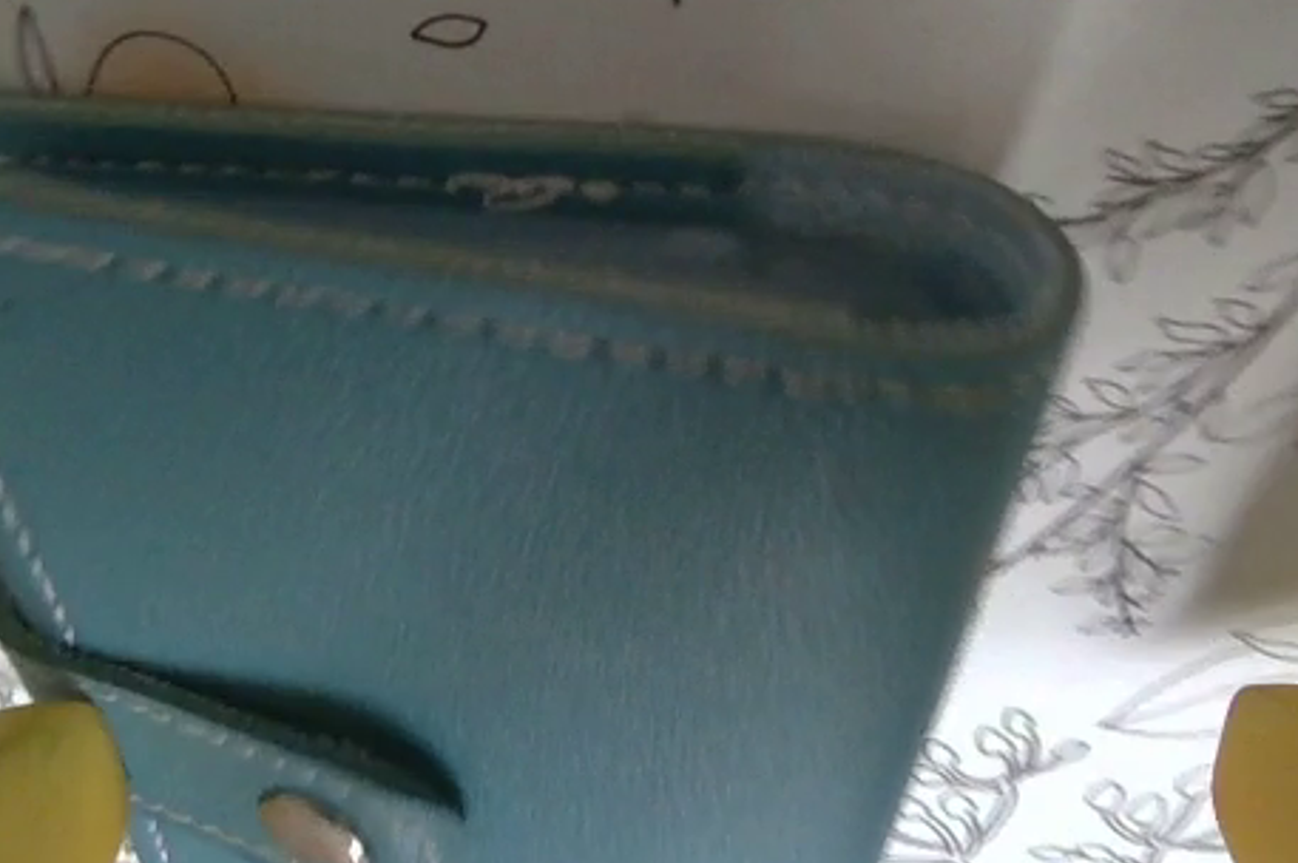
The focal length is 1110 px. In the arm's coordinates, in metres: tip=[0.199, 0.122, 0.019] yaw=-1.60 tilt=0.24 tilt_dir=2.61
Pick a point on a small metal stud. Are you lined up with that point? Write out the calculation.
Small metal stud: pixel (322, 844)
Where the gripper would land: (670, 742)
Offset right in the picture ≈ -0.027 m
Offset up in the picture ≈ -0.002 m
Picture right, in the arm's axes = (cos(yaw), sin(yaw)) = (cos(-1.60), sin(-1.60)) = (-0.029, -1.000)
Picture up, in the arm's axes = (-sin(yaw), cos(yaw)) = (1.000, -0.029)
Move = offset right · picture right + offset up · picture up = -0.027 · (-0.029, -1.000) + (-0.002) · (1.000, -0.029) = (-0.001, 0.027) m
New position = tip + move = (0.199, 0.122) + (-0.001, 0.027) = (0.198, 0.149) m
Distance to move = √((-0.001)² + 0.027²) = 0.027 m
Lined up (within 0.02 m)? 0.027 ≥ 0.02, so no
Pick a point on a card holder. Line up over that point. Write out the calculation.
Card holder: pixel (492, 503)
Where the gripper would land: (670, 742)
Offset right in the picture ≈ -0.010 m
Offset up in the picture ≈ 0.036 m
Picture right, in the arm's axes = (cos(yaw), sin(yaw)) = (cos(-1.60), sin(-1.60)) = (-0.029, -1.000)
Picture up, in the arm's axes = (-sin(yaw), cos(yaw)) = (1.000, -0.029)
Move = offset right · picture right + offset up · picture up = -0.010 · (-0.029, -1.000) + 0.036 · (1.000, -0.029) = (0.036, 0.009) m
New position = tip + move = (0.199, 0.122) + (0.036, 0.009) = (0.235, 0.131) m
Distance to move = √(0.036² + 0.009²) = 0.037 m
Lined up to begin with (within 0.02 m)? 0.037 ≥ 0.02, so no
